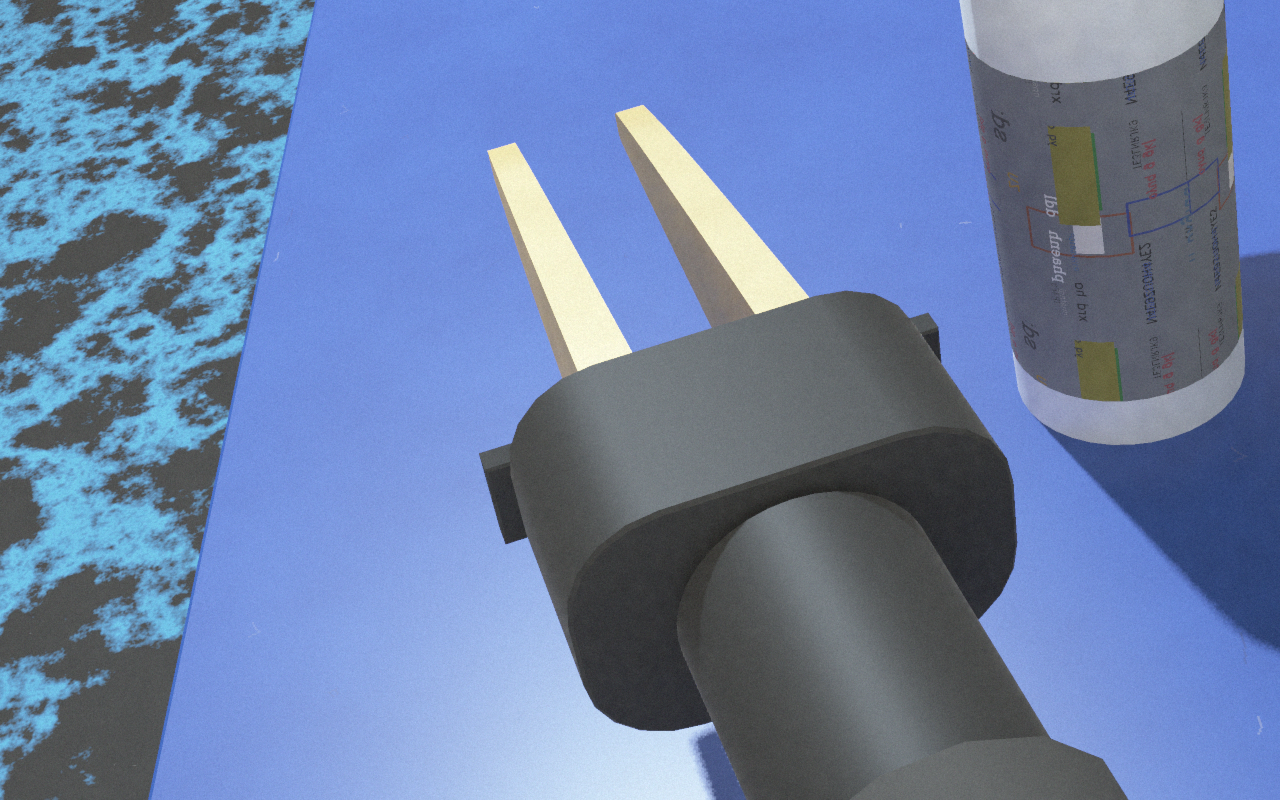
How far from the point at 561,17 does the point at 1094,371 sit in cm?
31.7

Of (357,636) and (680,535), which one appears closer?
(680,535)

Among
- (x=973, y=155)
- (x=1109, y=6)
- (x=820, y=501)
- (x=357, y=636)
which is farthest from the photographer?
(x=973, y=155)

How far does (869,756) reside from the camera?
0.297m

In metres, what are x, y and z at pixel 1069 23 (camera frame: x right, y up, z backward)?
(0.094, 0.082, -0.453)

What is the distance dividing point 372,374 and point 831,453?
1.014ft

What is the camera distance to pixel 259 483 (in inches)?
23.69

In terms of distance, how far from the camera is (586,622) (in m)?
0.347

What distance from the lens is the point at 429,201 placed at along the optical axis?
27.33 inches

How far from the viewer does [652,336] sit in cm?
61.1

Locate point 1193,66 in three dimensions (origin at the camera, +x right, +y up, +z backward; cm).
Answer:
(12.4, 7.5, -46.6)

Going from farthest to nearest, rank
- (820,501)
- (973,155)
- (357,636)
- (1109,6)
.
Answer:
(973,155) → (357,636) → (1109,6) → (820,501)

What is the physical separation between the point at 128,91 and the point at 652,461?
2.089 meters

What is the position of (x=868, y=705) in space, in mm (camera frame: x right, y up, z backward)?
(33, -45, -304)

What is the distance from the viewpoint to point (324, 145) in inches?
29.04

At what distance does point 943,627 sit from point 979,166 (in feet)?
1.123

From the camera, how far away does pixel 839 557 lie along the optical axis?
1.074 feet

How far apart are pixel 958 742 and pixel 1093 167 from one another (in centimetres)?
21.6

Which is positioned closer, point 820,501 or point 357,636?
point 820,501

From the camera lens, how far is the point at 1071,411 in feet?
1.745

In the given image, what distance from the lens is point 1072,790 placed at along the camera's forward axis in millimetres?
284

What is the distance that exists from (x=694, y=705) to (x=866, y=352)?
0.226 ft
